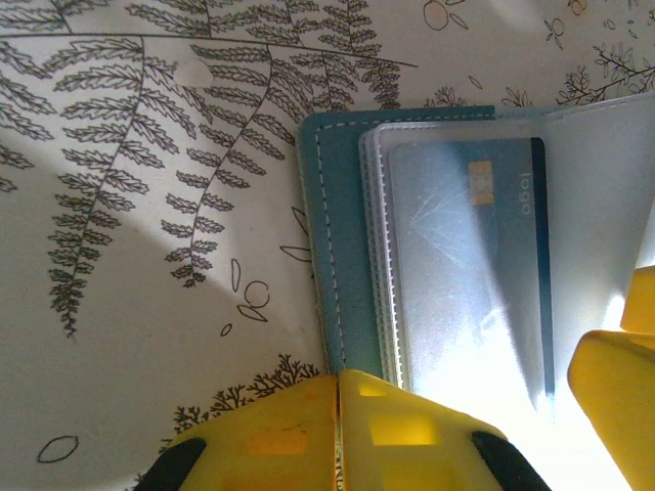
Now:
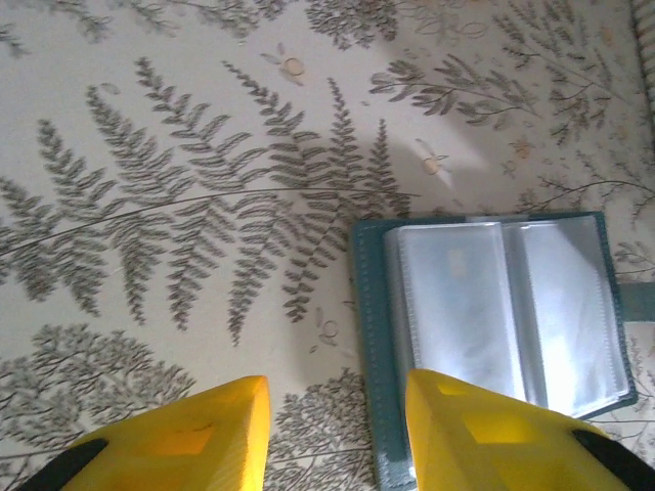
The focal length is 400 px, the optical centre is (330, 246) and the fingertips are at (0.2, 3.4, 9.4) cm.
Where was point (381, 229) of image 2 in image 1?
[353, 129]
